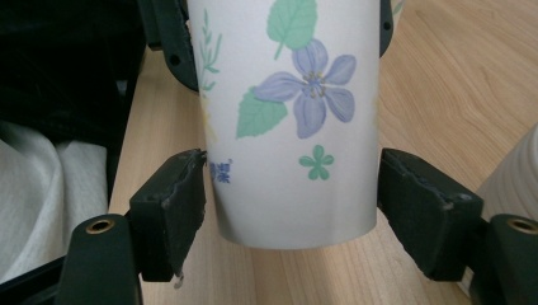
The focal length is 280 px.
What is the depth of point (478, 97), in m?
0.232
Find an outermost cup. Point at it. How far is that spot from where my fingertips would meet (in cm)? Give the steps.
Where the fingertips would meet: pixel (290, 173), depth ~ 11.2 cm
Outermost cup: pixel (286, 52), depth ~ 6.8 cm
Ahead = object depth - fingertip depth = 6.8 - 11.2 = -4.4 cm
Right of the fingertips ~ -0.5 cm
Down from the fingertips ~ -3.3 cm
Straight-line distance = sqrt(ahead**2 + right**2 + down**2) = sqrt((-4.4)**2 + (-0.5)**2 + (-3.3)**2) = 5.5 cm
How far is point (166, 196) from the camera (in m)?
0.068
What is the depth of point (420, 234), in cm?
7.1
